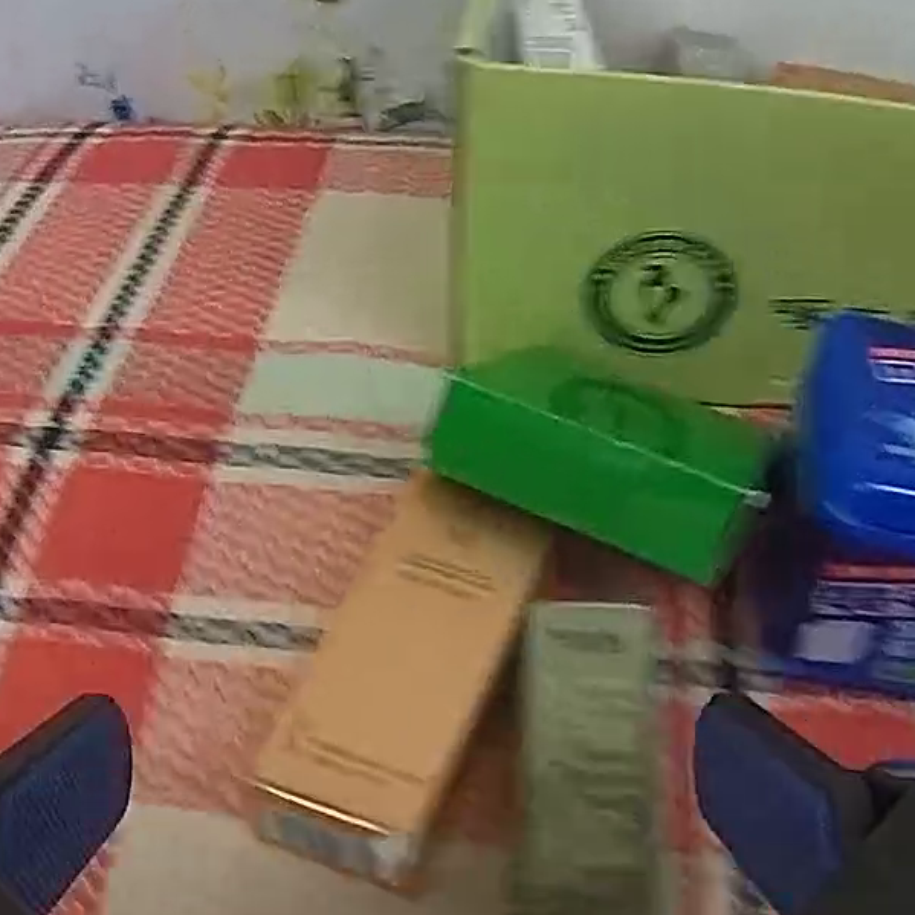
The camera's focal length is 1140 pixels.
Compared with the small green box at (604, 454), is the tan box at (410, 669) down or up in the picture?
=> down
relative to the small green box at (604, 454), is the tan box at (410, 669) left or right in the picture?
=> left
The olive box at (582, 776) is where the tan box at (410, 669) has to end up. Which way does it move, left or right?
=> right
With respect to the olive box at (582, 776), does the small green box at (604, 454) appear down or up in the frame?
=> up
